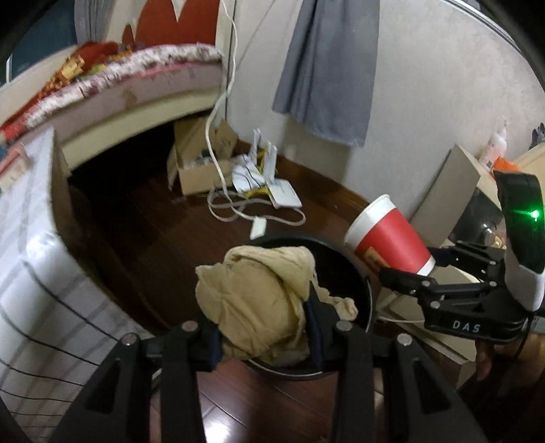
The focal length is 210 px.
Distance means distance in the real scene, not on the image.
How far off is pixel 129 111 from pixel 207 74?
0.356 meters

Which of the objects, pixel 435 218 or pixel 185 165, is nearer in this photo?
pixel 435 218

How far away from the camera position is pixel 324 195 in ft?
2.678

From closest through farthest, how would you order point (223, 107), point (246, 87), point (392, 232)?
point (392, 232), point (246, 87), point (223, 107)

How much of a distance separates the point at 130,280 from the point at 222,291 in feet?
1.452

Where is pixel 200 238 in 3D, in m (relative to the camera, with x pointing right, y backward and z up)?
(-0.207, -0.632, -0.019)

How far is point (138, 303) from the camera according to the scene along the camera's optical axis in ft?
1.238

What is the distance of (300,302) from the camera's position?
10.0cm

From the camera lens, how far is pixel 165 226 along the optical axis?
649mm

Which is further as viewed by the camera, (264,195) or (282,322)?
(264,195)

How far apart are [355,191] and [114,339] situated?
822 mm

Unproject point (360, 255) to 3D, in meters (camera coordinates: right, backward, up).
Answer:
(0.087, -0.177, -0.021)

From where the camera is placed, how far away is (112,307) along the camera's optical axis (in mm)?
134

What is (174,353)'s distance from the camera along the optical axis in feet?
0.193

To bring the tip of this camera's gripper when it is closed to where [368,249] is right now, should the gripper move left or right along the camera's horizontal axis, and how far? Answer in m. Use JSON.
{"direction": "right", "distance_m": 0.090}

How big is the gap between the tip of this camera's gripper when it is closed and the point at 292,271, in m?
0.033

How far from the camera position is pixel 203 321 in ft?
0.278

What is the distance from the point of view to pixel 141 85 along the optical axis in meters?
0.465

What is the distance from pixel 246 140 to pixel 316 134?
20.09 inches

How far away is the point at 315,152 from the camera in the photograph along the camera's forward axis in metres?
0.756

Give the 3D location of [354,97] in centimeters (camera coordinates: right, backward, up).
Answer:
(21.6, -39.9, 32.9)

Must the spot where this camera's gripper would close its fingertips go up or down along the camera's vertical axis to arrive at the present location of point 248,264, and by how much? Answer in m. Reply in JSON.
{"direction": "up", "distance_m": 0.018}

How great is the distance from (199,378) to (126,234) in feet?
1.690

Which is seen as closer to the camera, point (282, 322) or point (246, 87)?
point (282, 322)

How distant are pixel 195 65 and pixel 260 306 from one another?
0.868 meters

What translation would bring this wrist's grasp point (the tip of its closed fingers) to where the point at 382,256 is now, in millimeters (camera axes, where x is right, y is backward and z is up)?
(100, -27, 14)

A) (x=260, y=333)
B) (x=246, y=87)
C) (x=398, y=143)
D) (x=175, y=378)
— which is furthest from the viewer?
(x=246, y=87)
